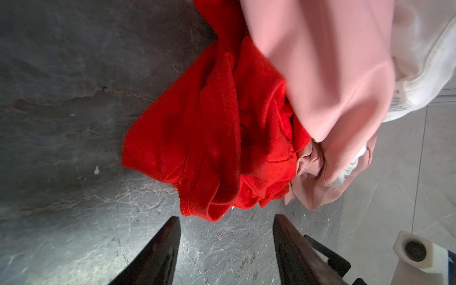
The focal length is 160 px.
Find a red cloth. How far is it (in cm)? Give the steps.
Pixel: (209, 140)
Opposite edges: (182, 213), (262, 54)
Span in the image = √((262 - 182)² + (213 - 54)²) = 178 px
Actual span ≈ 10.9 cm
Distance from the camera = focal length × actual span / span in the image = 160 × 10.9 / 178 = 9.8 cm
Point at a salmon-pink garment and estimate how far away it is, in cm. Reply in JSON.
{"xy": [323, 40], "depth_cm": 8.1}
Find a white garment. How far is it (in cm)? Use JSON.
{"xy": [414, 46], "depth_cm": 12.0}
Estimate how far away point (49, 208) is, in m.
0.084
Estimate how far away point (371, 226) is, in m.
0.573
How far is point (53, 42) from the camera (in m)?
0.079
